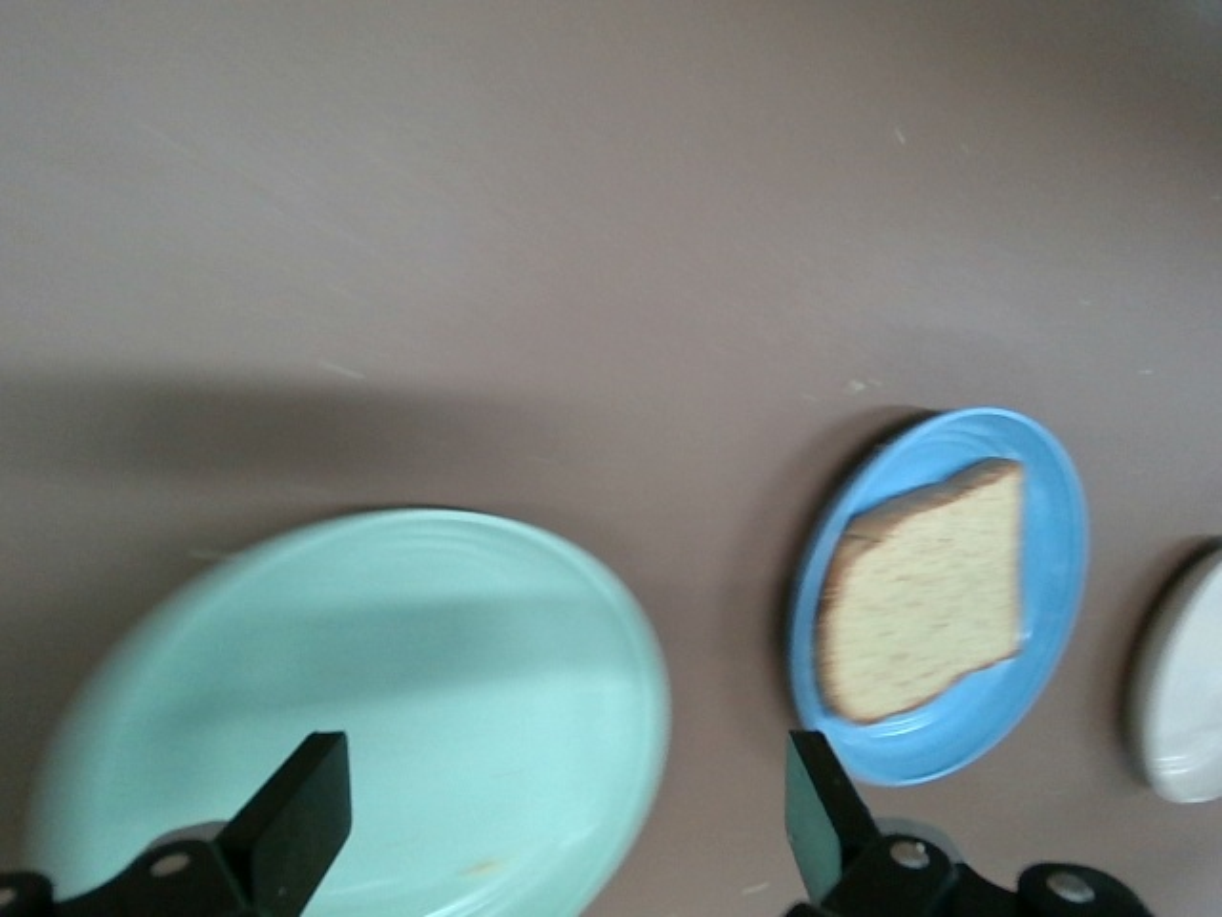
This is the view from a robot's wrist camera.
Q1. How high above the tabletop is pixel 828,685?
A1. 0.017 metres

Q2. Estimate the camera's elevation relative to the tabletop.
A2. 0.247 metres

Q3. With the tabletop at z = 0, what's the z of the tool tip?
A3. 0.114 metres

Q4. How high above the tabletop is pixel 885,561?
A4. 0.026 metres

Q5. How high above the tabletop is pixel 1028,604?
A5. 0.019 metres

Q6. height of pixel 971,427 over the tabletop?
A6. 0.020 metres

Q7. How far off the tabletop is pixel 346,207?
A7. 0.000 metres

